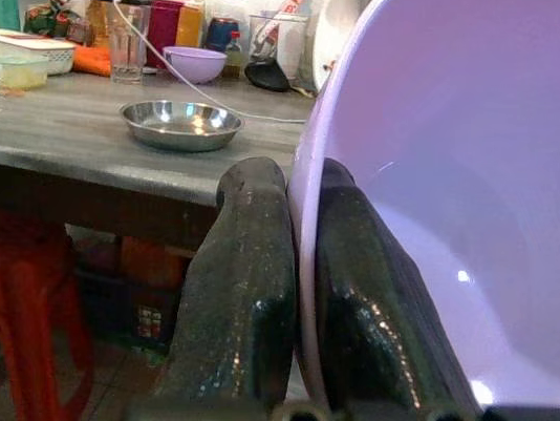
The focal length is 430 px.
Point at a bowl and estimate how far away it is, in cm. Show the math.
Position in the image: (200, 64)
Edges: (169, 62), (222, 68)
Size in the image = √((222 - 169)² + (68 - 62)²) = 53 px
True size ≈ 11.3 cm
Depth = focal length × true size / size in the image = 430 × 11.3 / 53 = 91.7 cm
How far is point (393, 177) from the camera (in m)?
0.126
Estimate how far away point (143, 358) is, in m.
1.127
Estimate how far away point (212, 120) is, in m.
0.592
